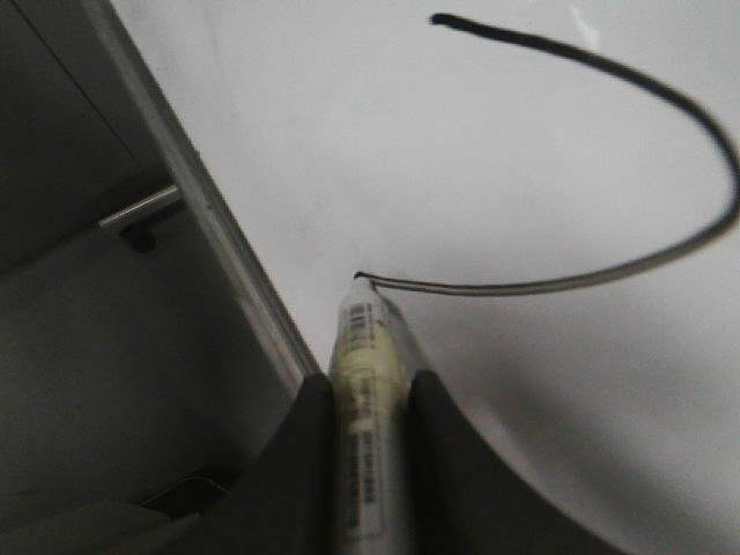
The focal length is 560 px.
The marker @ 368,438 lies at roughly 3.6 inches from the camera.
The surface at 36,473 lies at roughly 42.6 inches from the camera.
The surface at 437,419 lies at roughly 3.7 inches from the camera.
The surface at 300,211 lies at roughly 8.9 inches from the camera.
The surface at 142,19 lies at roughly 11.0 inches from the camera.
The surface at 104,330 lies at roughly 47.8 inches from the camera.
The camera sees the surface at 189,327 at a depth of 47.4 inches.
